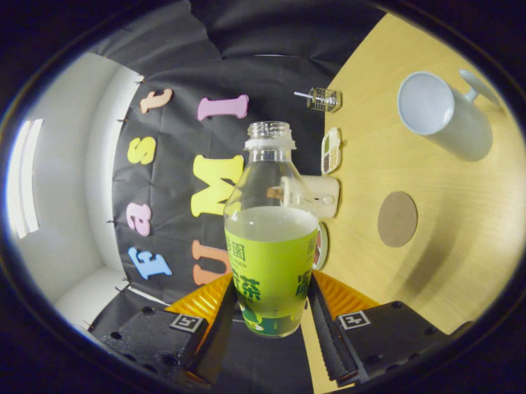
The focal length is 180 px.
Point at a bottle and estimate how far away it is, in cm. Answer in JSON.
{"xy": [272, 225], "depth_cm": 9.8}
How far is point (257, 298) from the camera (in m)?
0.107
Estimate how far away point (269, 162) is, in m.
0.110
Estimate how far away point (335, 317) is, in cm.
7.3
